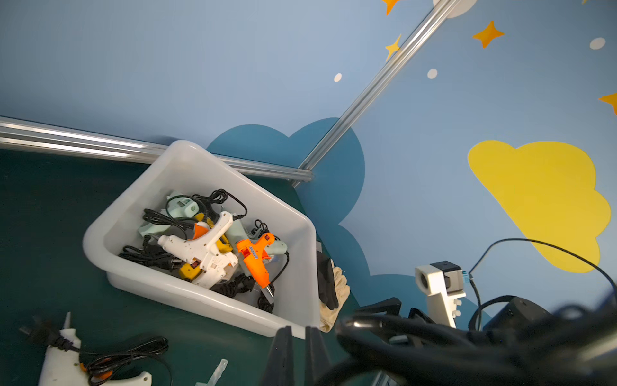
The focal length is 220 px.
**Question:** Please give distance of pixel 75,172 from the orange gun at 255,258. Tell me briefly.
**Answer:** Somewhere around 35.7cm.

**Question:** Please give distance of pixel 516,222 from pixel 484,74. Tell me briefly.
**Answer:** Somewhere around 37.0cm.

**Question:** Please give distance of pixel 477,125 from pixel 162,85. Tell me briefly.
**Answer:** Somewhere around 75.9cm.

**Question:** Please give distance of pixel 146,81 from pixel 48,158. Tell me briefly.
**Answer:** Somewhere around 20.9cm.

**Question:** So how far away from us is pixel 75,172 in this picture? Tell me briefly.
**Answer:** 39.2cm from the camera.

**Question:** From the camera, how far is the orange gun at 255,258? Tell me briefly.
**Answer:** Maybe 43.5cm.

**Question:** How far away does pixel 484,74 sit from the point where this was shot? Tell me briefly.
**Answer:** Its depth is about 57.5cm.

